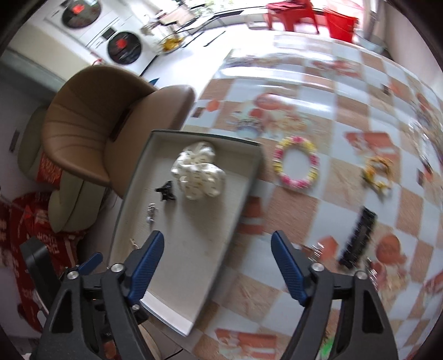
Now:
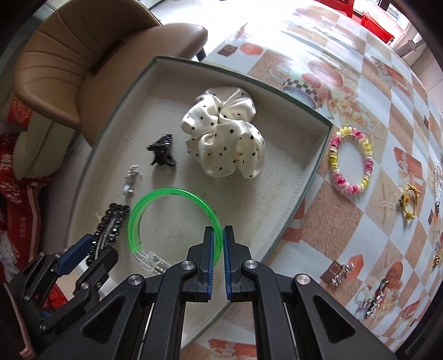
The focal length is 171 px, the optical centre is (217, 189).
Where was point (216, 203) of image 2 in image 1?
[201, 217]
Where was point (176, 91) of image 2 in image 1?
[170, 151]
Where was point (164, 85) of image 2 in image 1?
[162, 148]
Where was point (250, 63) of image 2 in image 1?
[213, 118]
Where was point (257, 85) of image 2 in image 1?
[212, 136]
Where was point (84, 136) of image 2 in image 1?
[115, 192]
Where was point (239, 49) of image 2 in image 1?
[205, 108]
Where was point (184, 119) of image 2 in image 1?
[171, 170]
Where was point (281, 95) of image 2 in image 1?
[227, 138]
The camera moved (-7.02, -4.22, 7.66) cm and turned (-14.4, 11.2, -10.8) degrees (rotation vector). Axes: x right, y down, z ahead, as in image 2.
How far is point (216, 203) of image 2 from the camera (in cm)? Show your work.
Same point in image 1: (201, 217)
Lens distortion: small
With the camera's turn undone = (201, 217) rotated by (14.4, -11.2, 10.8) degrees = (165, 167)
Parallax in x = 165 - 216 = -51 px
Pixels from centre = 165 - 217 = -52 px
Depth = (focal length * move right - pixels from centre * move ahead) / parallax = (171 * (-7.02) - (-52) * 7.66) / (-51) = (-1200.42 - (-398.32)) / (-51) = -802.1 / (-51) = 15.7 cm
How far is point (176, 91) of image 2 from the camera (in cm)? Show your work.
Same point in image 1: (170, 151)
Lens distortion: too large to triangulate
Depth ~ 17.5 cm
